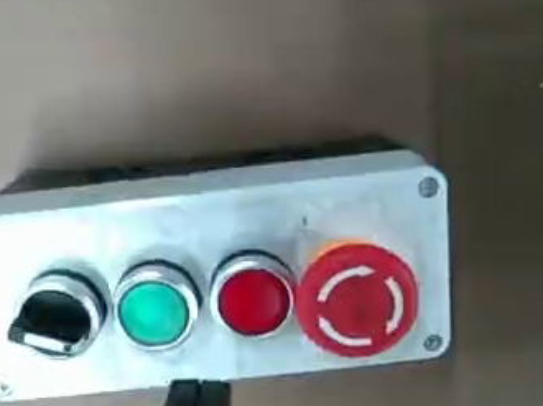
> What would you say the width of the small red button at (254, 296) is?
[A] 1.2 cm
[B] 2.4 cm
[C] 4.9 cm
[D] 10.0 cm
B
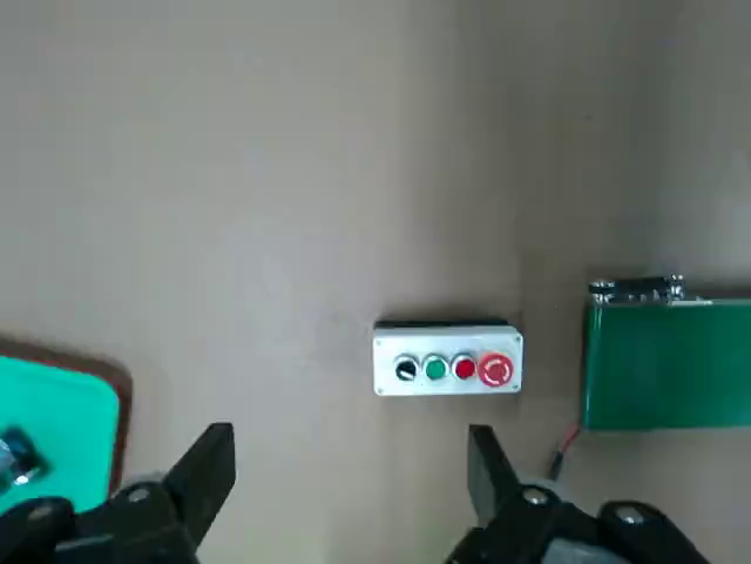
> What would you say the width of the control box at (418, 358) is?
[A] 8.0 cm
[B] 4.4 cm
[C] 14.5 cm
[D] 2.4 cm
A
